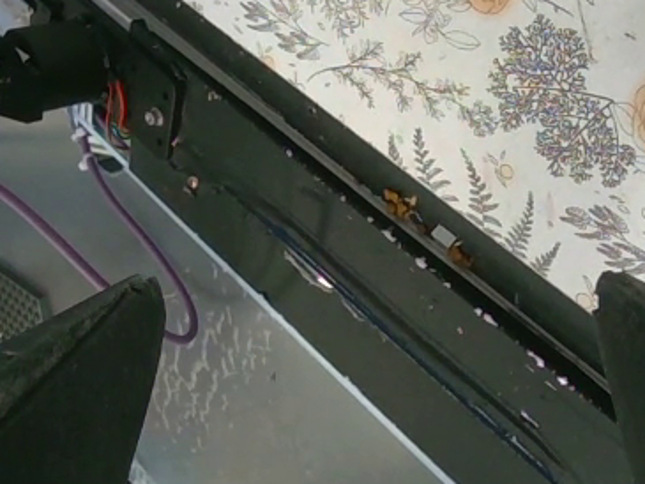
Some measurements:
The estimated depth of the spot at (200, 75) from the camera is 52 cm.
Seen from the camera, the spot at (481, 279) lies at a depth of 43 cm.
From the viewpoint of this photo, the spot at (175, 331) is 66 cm away.
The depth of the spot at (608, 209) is 34 cm.
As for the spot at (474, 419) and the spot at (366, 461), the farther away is the spot at (366, 461).
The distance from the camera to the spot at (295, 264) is 51 cm.
